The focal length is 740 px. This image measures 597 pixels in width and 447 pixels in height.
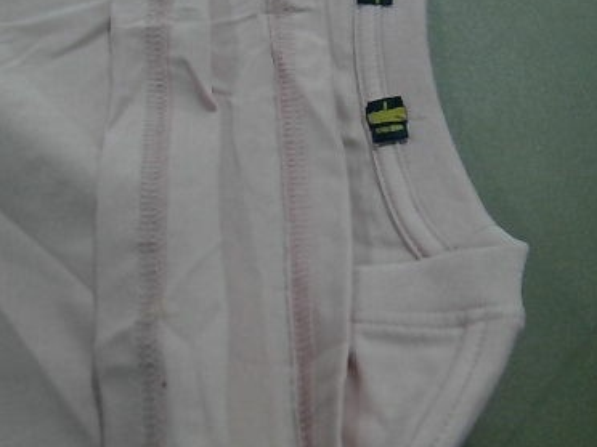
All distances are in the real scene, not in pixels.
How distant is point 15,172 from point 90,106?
32 mm

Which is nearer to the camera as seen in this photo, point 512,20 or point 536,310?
point 536,310

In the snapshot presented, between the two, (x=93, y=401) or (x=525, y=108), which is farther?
(x=525, y=108)

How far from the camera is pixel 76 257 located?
8.81 inches

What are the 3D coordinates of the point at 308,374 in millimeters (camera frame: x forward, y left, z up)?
(205, -3, -42)

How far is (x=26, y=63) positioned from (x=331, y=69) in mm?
103

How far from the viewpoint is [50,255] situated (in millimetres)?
225

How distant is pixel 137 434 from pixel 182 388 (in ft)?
0.056

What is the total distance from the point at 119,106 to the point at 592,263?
0.508ft

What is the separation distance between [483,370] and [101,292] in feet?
0.357

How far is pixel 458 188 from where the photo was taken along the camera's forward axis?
22.8 centimetres

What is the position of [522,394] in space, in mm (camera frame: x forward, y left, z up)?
(213, -63, -49)

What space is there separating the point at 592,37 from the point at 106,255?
0.572ft

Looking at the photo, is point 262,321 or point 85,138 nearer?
point 262,321

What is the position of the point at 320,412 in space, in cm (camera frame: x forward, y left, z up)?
(19.9, -0.6, -5.1)

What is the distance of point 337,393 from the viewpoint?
0.201 metres

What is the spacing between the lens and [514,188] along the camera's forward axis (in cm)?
23.4

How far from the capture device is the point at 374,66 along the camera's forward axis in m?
0.245

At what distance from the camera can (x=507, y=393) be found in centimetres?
21.3

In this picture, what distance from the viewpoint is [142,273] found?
0.700 feet

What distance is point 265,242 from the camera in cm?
22.0
